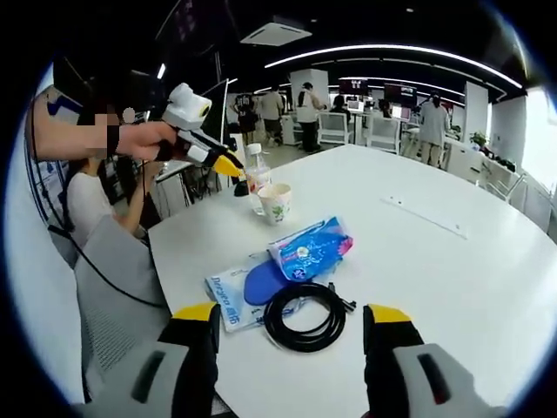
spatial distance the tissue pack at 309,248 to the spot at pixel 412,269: 20.6 cm
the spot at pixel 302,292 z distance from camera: 25.8 cm
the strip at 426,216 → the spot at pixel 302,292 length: 41.2 cm
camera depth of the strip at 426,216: 40.5 cm
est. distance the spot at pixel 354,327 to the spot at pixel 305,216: 29.1 cm
